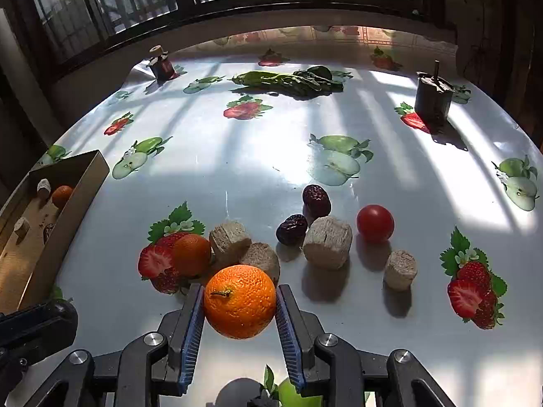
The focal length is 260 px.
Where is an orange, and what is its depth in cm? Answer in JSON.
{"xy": [240, 301], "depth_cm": 10.6}
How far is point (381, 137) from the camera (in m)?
0.26
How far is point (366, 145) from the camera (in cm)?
25.8
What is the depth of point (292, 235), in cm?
19.1
